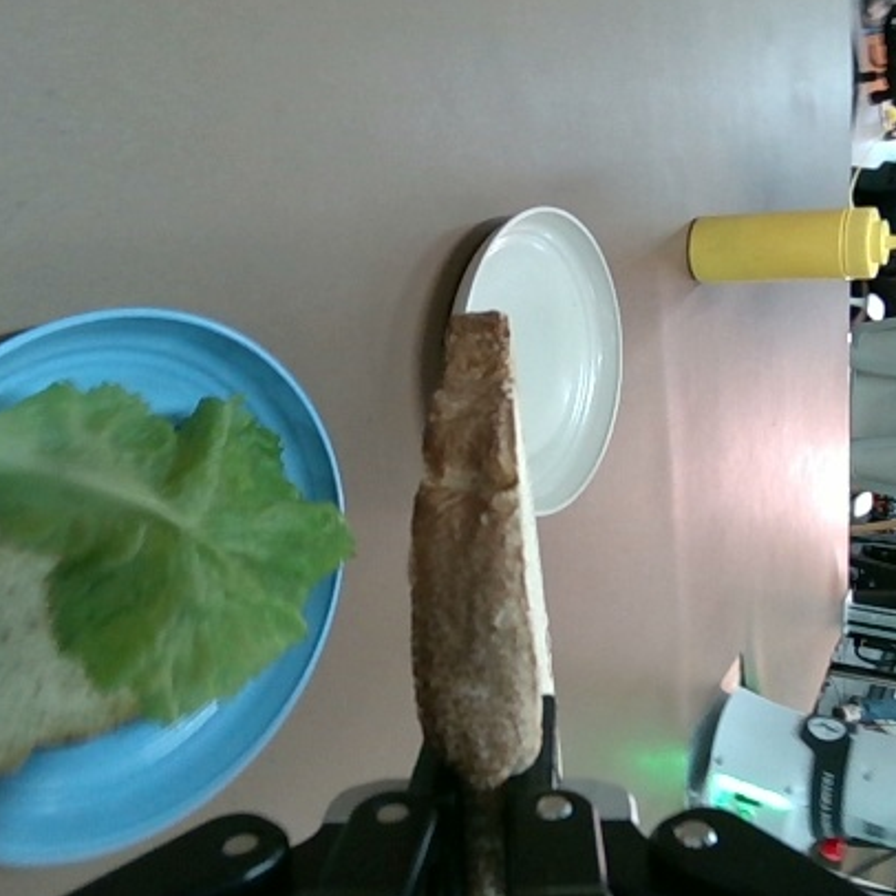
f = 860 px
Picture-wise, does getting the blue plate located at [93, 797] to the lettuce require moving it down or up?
Up.
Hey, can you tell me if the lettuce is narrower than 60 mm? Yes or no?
No.
